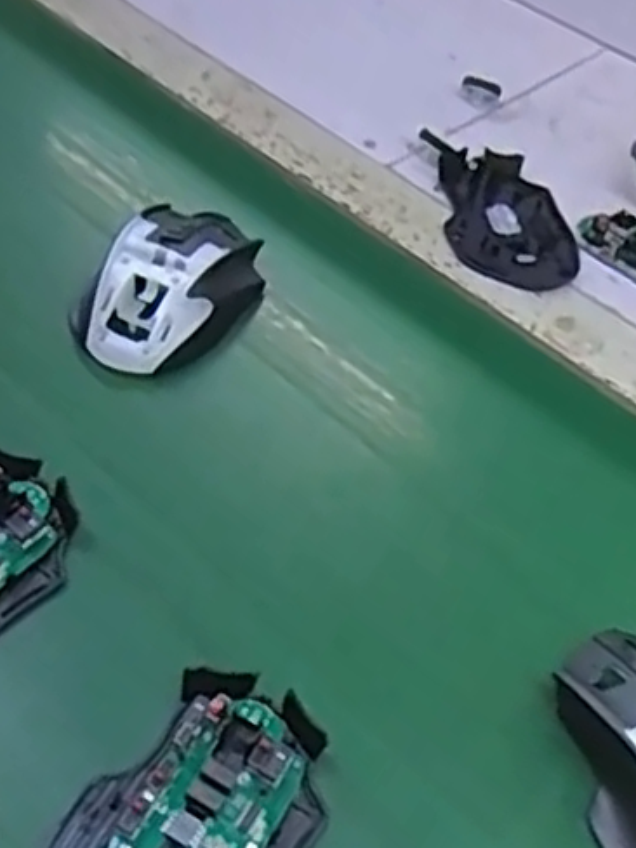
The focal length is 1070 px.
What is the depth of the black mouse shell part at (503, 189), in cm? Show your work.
Edge pixels: (426, 128), (516, 287)
True span ~ 10.6 cm
Span in pixels = sqrt((516 - 426)**2 + (287 - 128)**2) = 183 px
Distance = focal length * true span / span in pixels = 1070 * 10.6 / 183 = 62.0 cm
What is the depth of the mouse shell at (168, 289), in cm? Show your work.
Edge pixels: (81, 297), (262, 296)
True span ~ 9.1 cm
Span in pixels = sqrt((262 - 81)**2 + (297 - 296)**2) = 181 px
Distance = focal length * true span / span in pixels = 1070 * 9.1 / 181 = 53.8 cm
